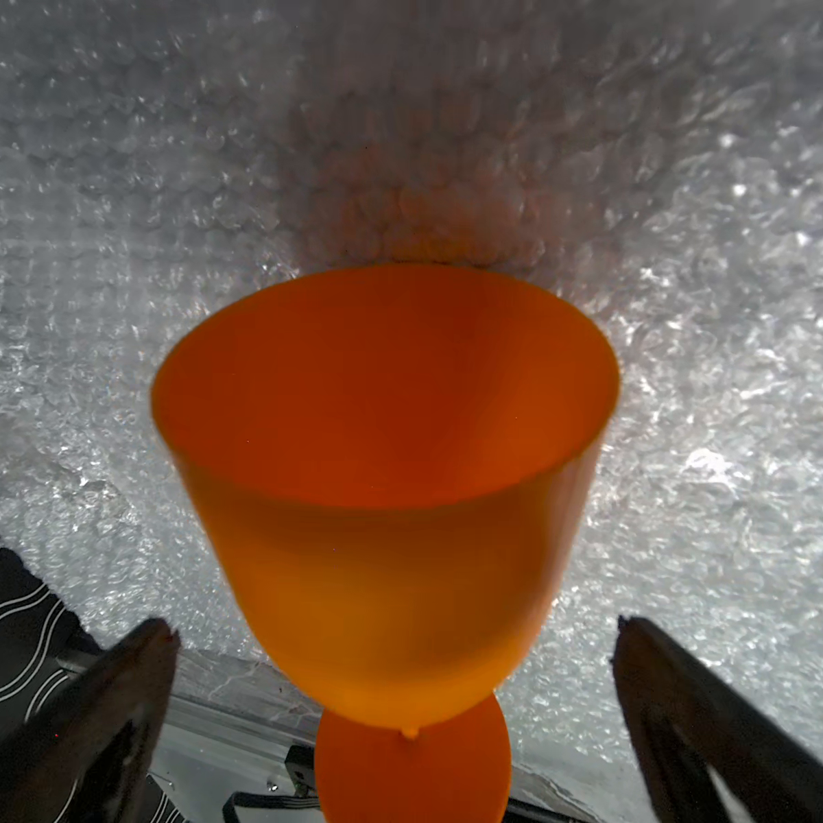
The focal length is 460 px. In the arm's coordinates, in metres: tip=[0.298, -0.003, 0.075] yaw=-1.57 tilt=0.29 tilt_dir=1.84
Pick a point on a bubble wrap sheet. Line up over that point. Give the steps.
Bubble wrap sheet: at (777, 181)
Going straight down, the gripper lands at: (457, 447)
Offset right in the image ≈ 0.061 m
Offset up in the image ≈ 0.078 m
Image right, in the arm's axes = (cos(yaw), sin(yaw)) = (cos(-1.57), sin(-1.57)) = (0.001, -1.000)
Image up, in the arm's axes = (-sin(yaw), cos(yaw)) = (1.000, 0.001)
Move = offset right · image right + offset up · image up = 0.061 · (0.001, -1.000) + 0.078 · (1.000, 0.001) = (0.078, -0.061) m
Goal = tip + move = (0.298, -0.003) + (0.078, -0.061) = (0.376, -0.064) m
Distance to move = √(0.078² + (-0.061)²) = 0.099 m
Lined up already (within 0.02 m)? 0.099 ≥ 0.02, so no
